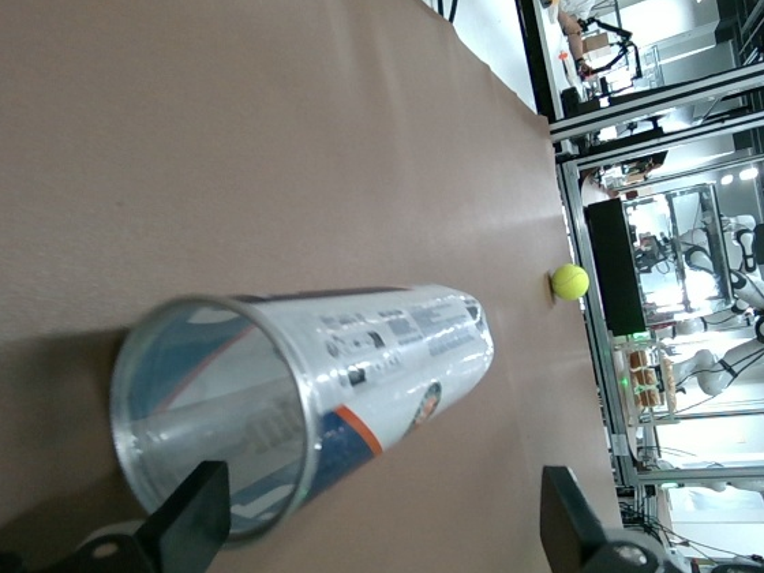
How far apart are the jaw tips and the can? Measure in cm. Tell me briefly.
The distance from the fingertips to the can is 4.9cm.

